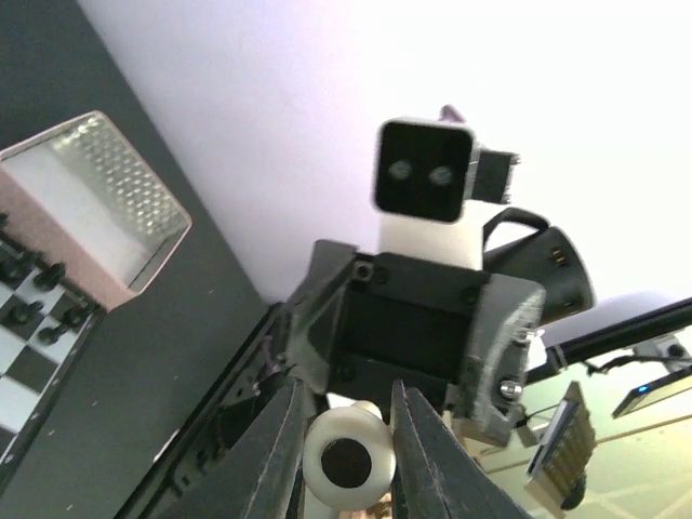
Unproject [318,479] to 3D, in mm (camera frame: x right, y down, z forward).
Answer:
(-6, 42, 82)

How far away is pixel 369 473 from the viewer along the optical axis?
81mm

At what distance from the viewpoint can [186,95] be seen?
69.2 cm

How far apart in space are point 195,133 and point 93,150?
0.732 ft

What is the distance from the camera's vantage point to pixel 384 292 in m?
0.19

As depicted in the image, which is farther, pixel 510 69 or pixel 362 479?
pixel 510 69

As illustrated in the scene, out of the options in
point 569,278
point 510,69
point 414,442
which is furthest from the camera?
point 510,69

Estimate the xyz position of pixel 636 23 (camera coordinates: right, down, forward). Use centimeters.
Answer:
(38.4, -31.8, 55.7)

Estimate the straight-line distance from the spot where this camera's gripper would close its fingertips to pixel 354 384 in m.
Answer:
0.09

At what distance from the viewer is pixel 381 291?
0.616 ft

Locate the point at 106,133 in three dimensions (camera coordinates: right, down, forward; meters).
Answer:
(-0.287, -0.153, 0.500)

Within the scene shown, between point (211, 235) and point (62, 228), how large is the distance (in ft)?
1.02

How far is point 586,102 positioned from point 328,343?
0.61 meters

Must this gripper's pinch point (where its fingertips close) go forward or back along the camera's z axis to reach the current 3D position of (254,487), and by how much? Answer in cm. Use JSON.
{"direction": "back", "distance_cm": 4.1}

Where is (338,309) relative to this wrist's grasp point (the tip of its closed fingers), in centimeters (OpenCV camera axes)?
(-0.4, -1.3, 8.7)

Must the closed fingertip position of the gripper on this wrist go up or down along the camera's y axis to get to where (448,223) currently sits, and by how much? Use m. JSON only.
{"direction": "up", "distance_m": 0.050}

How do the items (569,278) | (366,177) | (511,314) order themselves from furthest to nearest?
(366,177), (569,278), (511,314)

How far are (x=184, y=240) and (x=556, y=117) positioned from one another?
22.56 inches

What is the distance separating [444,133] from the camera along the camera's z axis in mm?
175

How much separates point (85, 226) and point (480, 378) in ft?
1.61

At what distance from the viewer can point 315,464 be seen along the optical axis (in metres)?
0.08

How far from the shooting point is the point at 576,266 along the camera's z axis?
24.4cm

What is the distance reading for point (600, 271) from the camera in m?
0.68

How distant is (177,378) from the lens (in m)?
0.49

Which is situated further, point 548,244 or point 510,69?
point 510,69

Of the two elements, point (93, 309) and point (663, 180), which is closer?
point (93, 309)

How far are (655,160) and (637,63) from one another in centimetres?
14.0
